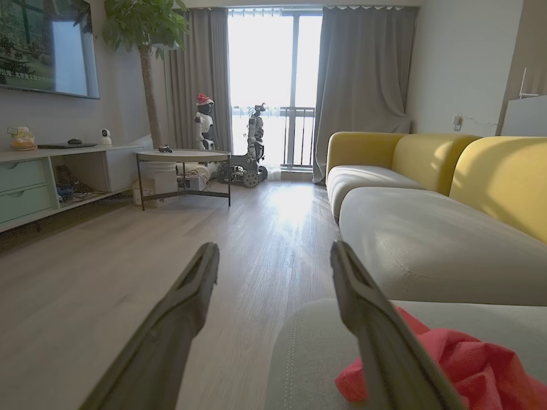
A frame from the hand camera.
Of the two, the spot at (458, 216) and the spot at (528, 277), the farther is the spot at (458, 216).
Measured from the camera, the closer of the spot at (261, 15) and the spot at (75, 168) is the spot at (75, 168).
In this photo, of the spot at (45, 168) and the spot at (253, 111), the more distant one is the spot at (253, 111).
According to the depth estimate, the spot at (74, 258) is 1.44 m from the camera.
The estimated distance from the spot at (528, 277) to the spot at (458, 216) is 0.42 m.
